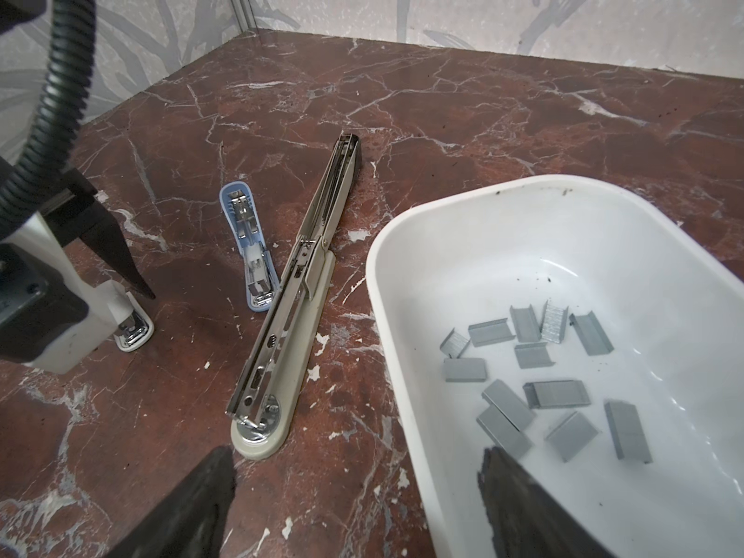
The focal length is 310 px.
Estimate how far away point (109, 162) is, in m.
0.433
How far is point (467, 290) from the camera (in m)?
0.234
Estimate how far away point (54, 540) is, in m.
0.184
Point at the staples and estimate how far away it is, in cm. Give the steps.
Pixel: (556, 393)
Edge pixels: (527, 396), (586, 392)
Span in pixels = √((586 - 527)² + (396 - 392)²) = 59 px
Physical span ≈ 3.2 cm
Depth = focal length · physical span / span in pixels = 310 · 3.2 / 59 = 16.8 cm
